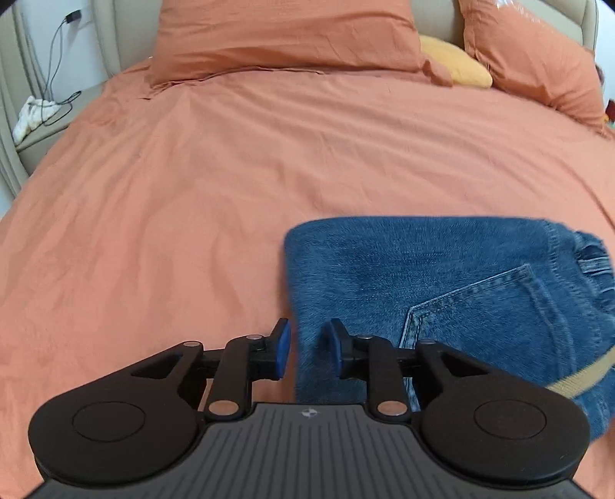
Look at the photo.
distance from camera to the spot at 147,262 = 8.1 in
distance to the blue denim pants at 441,280 minus distance to the spot at 163,391 = 3.8 in
range to the spot at 97,106 = 17.8 in
the spot at 236,360 camera range = 3.3 in
the spot at 85,226 range from camera = 9.7 in
the blue denim pants at 441,280 distance from the spot at 236,360 = 5.1 in
